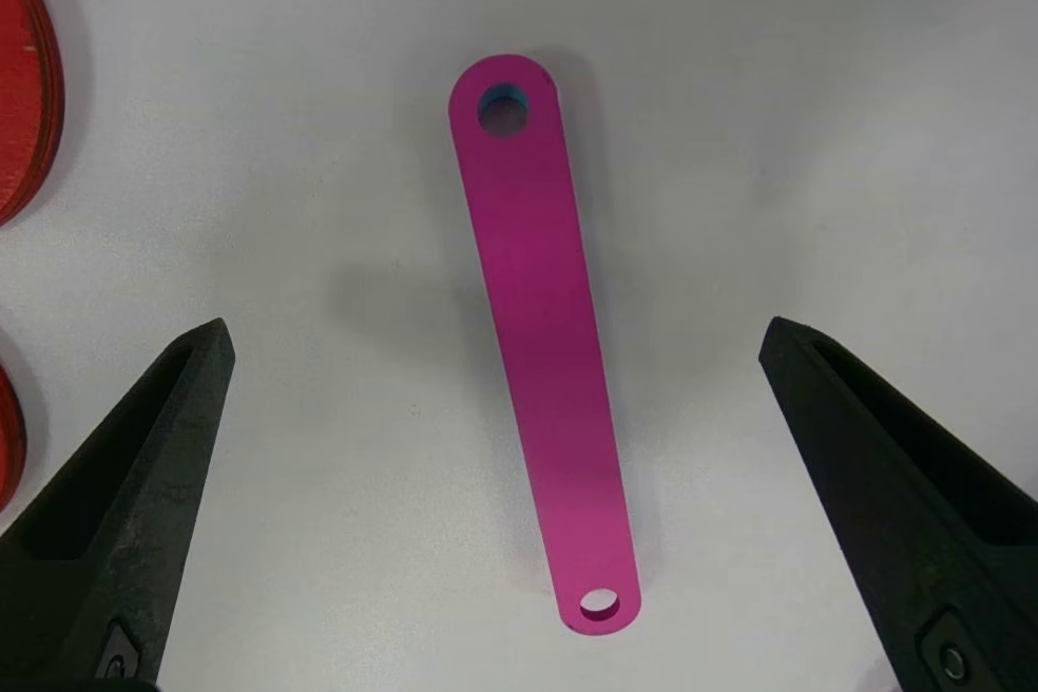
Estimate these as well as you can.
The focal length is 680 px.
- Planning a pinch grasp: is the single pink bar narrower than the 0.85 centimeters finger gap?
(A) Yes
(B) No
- B
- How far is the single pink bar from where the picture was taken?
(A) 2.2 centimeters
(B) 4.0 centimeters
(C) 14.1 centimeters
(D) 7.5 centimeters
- C
